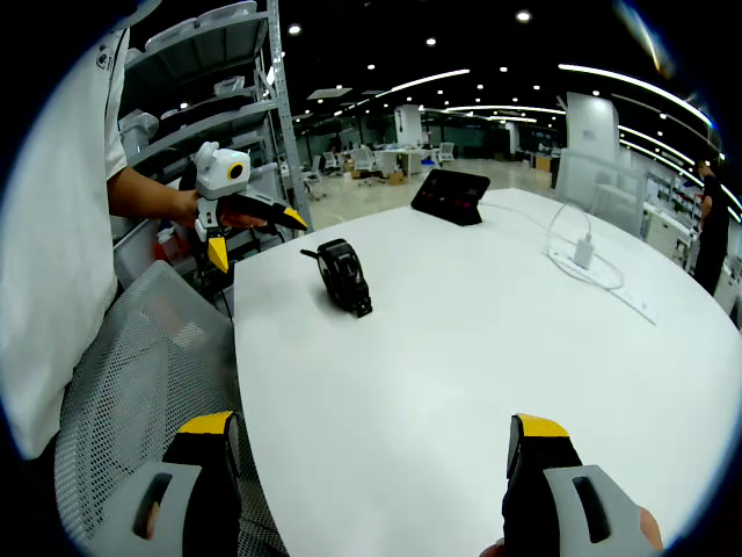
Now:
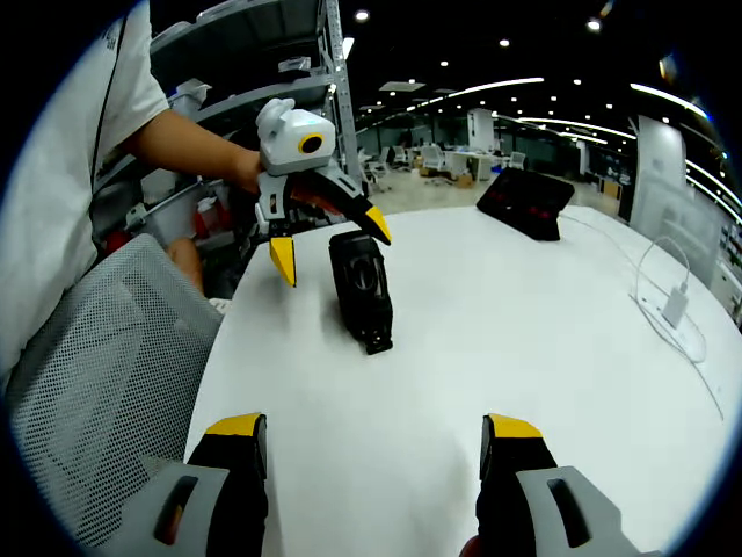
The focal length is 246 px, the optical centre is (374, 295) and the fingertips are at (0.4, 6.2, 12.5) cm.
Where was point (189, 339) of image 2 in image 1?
[211, 343]
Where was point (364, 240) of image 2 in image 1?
[344, 245]
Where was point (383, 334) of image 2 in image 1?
[365, 303]
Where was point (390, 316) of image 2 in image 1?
[366, 291]
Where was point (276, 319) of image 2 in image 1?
[278, 315]
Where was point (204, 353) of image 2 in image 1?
[226, 353]
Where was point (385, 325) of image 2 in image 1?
[365, 297]
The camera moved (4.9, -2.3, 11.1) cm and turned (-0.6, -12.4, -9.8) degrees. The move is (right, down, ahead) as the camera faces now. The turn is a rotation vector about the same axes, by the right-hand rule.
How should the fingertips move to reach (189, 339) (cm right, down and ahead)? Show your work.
Match in image 1: (211, 343)
Lens distortion: too large to triangulate
Estimated depth ≈ 23.4 cm
Right of the camera ≈ -22.6 cm
Down from the camera ≈ 5.3 cm
From the fingertips = (right, down, depth) - fingertips = (-22.6, 5.3, 23.4) - (0.4, 6.2, 12.5) = (-23.0, -0.9, 10.9) cm
Is that point where the fingertips would close? no
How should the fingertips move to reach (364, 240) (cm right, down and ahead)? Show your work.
Match in image 1: (344, 245)
Lens distortion: small
With the camera's turn undone = (344, 245) rotated by (0.6, 12.4, 9.8) degrees = (406, 242)
Parallax in x = 406 - 364 = 42 px
Pixels from centre = 406 - 374 = 32 px
Depth = (focal length * move right - pixels from centre * move ahead) / parallax = (246 * 4.9 - 32 * 11.1) / 42 = (1205.4 - 355.2) / 42 = 850.2 / 42 = 20.2 cm
Right of the camera = (x - centre x) * depth / focal length = (364 - 374) * 20.2 / 246 = -0.8 cm
Down from the camera = (y - centre y) * depth / focal length = (240 - 295) * 20.2 / 246 = -4.5 cm
From the fingertips = (right, down, depth) - fingertips = (-0.8, -4.5, 20.2) - (0.4, 6.2, 12.5) = (-1.2, -10.7, 7.7) cm
Is that point where the fingertips would close? no
